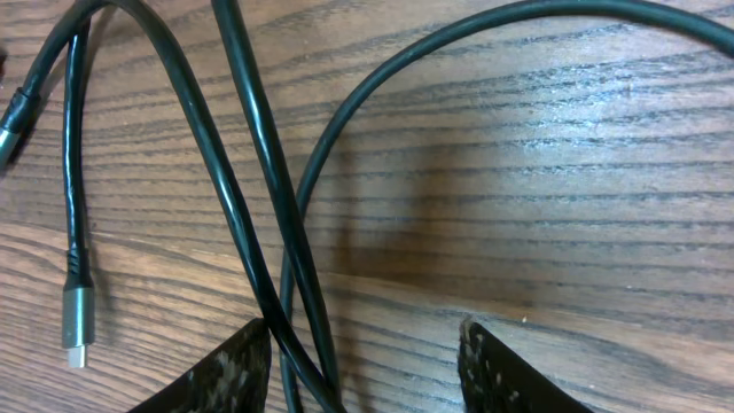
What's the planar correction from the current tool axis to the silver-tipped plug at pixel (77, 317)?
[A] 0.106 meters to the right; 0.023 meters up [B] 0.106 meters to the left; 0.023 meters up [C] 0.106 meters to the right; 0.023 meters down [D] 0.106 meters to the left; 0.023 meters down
D
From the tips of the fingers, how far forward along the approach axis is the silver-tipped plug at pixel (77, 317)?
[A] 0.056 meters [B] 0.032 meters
B
